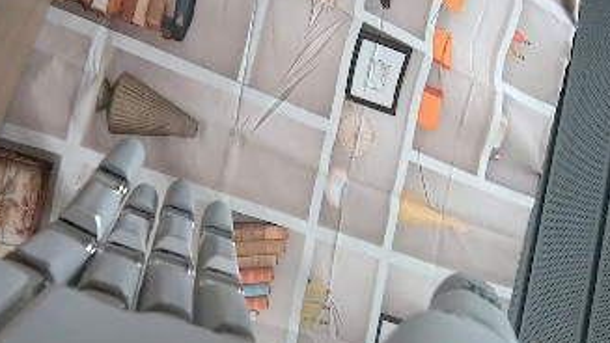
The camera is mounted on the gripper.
What's the z-distance of the point at (293, 282) from the camera, in inches? Spell it out.
Twenty-five inches
I'm trying to tell which is farther from the camera, the point at (607, 96) or the point at (360, 49).
The point at (607, 96)
How far is the point at (293, 282) from the point at (582, 288), in inches? Spell it out.
Forty-eight inches
Depth to the point at (499, 191), please. Report lengths in inches. Spell it out.
Thirty-three inches
Need to know the nearer one: the point at (260, 73) or the point at (582, 288).
The point at (260, 73)
